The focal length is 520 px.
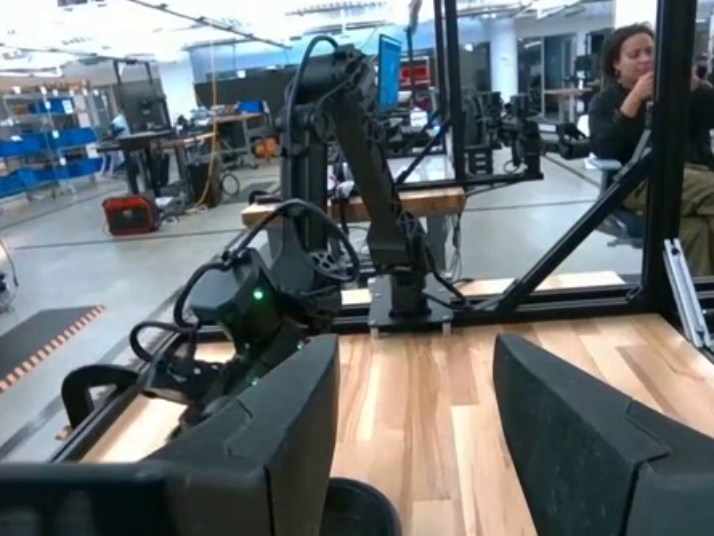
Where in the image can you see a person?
[647,121]

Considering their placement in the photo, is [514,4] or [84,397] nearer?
[84,397]

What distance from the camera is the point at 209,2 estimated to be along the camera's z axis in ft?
17.761

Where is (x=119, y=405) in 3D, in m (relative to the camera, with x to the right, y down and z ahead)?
(-0.299, 0.173, 0.663)

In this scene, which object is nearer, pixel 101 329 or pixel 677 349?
pixel 677 349

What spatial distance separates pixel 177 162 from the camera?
5922 millimetres

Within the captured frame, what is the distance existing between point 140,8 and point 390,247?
19.163 feet

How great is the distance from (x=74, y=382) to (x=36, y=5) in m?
5.993

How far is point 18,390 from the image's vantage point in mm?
2551

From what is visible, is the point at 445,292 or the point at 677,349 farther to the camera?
the point at 445,292

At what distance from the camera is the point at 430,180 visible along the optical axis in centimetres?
201.7

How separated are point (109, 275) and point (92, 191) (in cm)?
264.0

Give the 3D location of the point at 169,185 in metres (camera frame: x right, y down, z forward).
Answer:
(-2.148, -0.947, 6.031)

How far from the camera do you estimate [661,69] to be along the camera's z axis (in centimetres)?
65.8

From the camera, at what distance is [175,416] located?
2.104ft

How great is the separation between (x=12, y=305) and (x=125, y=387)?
3.740 metres

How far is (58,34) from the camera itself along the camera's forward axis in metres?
5.384

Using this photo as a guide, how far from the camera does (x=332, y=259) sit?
22.24 inches
